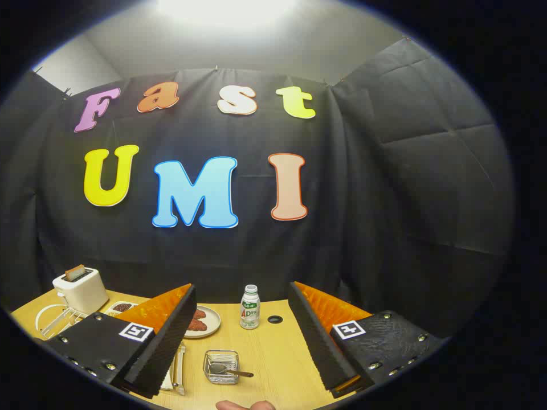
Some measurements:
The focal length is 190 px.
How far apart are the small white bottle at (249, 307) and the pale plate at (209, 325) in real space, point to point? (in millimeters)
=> 176 mm.
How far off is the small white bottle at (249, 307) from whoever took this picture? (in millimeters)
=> 448 mm.
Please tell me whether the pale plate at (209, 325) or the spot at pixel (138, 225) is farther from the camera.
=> The spot at pixel (138, 225).
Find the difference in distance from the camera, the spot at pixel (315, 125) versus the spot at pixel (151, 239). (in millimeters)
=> 191 mm.
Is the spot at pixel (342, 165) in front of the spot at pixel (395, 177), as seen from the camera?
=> No.
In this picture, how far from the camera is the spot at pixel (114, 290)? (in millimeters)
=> 517 mm.
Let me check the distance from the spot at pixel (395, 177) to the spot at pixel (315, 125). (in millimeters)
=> 441 mm.
